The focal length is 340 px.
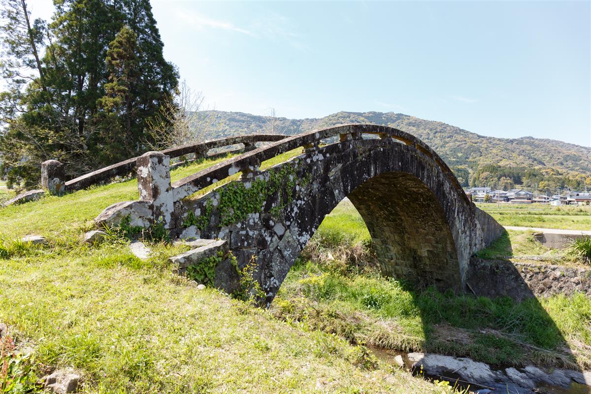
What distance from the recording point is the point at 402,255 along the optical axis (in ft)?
46.6

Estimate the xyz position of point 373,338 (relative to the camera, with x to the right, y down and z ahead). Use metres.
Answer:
(2.40, 4.38, 10.48)

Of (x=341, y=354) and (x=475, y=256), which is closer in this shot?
(x=341, y=354)

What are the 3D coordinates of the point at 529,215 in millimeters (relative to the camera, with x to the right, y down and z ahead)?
(20700, 1636, 30000)

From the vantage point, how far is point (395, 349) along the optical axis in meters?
10.4

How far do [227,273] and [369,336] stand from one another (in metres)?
7.41

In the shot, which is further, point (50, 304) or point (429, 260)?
point (429, 260)

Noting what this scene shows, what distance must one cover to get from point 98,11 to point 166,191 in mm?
23503

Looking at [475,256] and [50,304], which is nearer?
[50,304]

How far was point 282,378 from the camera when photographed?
8.25 feet

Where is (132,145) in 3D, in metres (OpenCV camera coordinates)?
(-10.09, -3.21, 20.94)

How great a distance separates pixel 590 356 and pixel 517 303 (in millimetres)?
2860

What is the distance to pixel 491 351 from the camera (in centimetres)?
990

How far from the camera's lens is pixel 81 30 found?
852 inches

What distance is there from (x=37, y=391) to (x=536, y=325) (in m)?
13.1

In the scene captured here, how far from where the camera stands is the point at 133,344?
258 centimetres

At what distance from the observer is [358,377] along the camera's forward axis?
2.82 metres

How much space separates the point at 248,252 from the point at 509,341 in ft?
31.2

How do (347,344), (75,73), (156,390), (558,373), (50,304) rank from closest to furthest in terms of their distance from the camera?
(156,390) < (50,304) < (347,344) < (558,373) < (75,73)

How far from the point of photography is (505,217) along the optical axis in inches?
1141

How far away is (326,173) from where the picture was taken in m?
6.97

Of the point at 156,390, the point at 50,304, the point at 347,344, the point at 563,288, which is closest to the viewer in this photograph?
the point at 156,390

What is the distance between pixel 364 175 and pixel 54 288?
21.3 ft
